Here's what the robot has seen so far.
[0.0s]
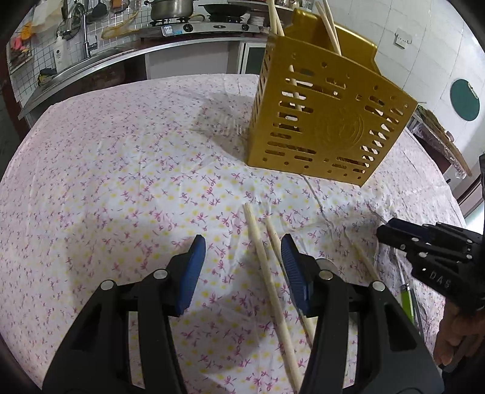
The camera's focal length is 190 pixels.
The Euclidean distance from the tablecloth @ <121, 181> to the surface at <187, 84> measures 0.226 metres.
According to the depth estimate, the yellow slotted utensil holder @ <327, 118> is 0.140 metres from the camera.
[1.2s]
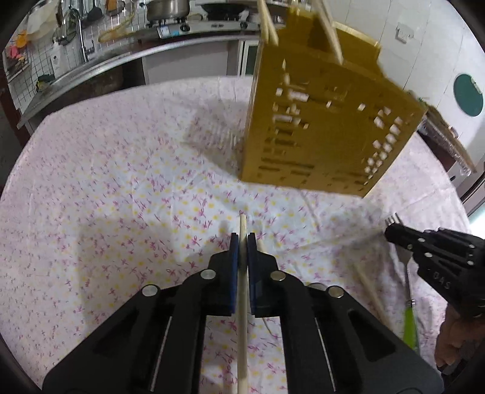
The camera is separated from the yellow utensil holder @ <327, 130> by 0.127 metres.
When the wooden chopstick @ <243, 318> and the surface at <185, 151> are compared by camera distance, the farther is the surface at <185, 151>.
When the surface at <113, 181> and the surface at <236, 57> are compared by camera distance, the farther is the surface at <236, 57>.
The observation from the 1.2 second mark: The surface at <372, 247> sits 0.154 metres from the camera.
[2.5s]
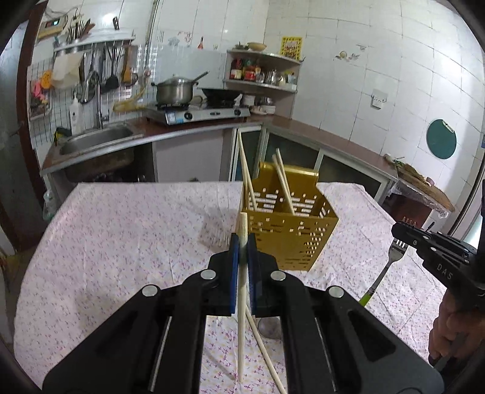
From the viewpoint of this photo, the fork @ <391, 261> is 0.158 metres away.
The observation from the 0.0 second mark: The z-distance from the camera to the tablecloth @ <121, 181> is 0.152 metres.
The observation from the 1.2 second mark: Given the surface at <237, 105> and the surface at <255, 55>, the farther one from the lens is the surface at <255, 55>.
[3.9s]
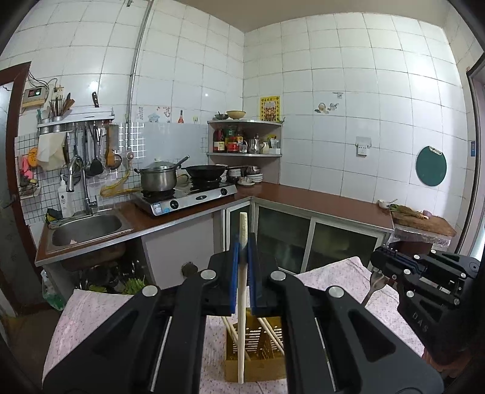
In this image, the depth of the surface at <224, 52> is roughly 1.677 metres.
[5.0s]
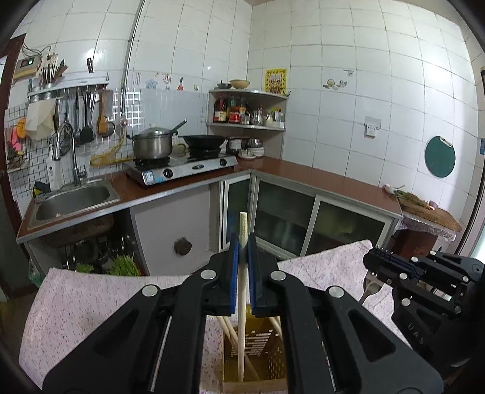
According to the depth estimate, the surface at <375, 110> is 1.148 metres from the camera.
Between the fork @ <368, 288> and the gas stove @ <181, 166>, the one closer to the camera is the fork.
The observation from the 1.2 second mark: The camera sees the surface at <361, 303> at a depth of 0.120 metres.
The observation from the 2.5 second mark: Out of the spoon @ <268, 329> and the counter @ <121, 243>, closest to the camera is the spoon.
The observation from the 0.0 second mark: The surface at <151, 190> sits 0.153 metres from the camera.
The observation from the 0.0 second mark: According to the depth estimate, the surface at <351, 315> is 0.112 metres from the camera.
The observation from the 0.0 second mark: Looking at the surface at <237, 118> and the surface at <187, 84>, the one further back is the surface at <187, 84>.
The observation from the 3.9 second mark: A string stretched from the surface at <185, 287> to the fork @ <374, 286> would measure 0.191 metres.
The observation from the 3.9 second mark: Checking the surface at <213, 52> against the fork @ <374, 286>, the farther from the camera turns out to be the surface at <213, 52>.
